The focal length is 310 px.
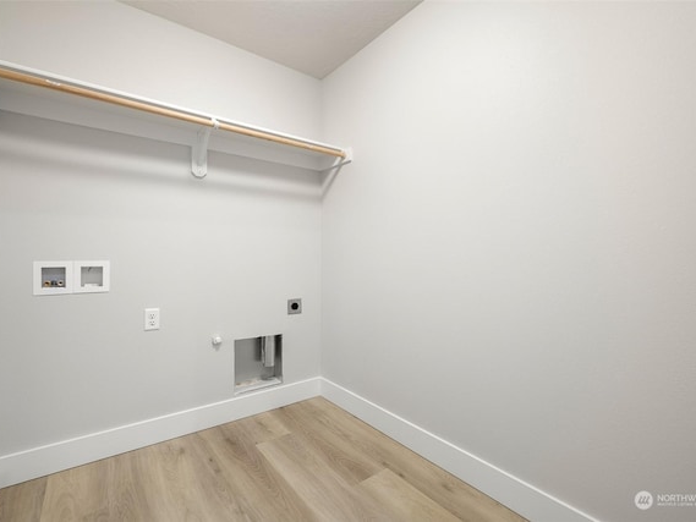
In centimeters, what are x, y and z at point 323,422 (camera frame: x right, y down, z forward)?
(-16, 101, 197)

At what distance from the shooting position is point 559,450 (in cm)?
120

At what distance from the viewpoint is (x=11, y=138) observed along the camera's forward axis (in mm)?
1332

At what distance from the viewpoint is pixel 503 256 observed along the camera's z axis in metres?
1.36

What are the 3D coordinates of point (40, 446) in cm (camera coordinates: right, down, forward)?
(-143, 86, 139)

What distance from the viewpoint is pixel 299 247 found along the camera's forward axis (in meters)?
2.25

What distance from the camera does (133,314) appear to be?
1618 mm

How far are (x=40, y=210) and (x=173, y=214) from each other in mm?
551

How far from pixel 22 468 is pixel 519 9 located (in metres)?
2.89

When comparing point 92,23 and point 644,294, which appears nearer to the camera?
point 644,294

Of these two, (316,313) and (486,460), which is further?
(316,313)

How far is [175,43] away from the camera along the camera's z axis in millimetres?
1727

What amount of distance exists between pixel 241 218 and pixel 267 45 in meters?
1.08

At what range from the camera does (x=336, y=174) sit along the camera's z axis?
222 centimetres

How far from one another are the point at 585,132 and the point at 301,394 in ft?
6.99

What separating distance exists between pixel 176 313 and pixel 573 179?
1.96 meters

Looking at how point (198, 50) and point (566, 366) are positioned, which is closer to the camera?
point (566, 366)

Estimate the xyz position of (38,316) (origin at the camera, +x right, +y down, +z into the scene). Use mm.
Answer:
(-1426, 253, 1380)

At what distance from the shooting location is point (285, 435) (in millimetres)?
1804

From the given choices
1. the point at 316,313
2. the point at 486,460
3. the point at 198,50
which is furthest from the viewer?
the point at 316,313

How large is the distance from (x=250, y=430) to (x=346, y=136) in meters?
1.96

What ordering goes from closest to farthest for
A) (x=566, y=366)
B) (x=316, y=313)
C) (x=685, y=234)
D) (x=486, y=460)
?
(x=685, y=234) → (x=566, y=366) → (x=486, y=460) → (x=316, y=313)

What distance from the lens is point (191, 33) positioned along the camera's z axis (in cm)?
178
